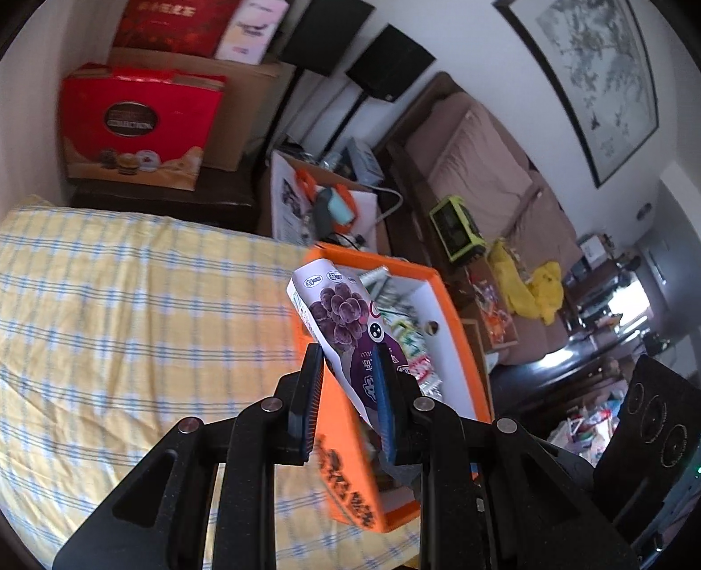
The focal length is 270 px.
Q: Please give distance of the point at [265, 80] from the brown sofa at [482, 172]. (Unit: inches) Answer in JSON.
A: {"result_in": 29.1}
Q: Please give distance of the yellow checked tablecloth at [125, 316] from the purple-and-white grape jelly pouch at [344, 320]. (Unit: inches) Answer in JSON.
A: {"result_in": 7.8}
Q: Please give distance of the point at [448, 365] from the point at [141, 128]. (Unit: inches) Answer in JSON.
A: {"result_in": 24.0}
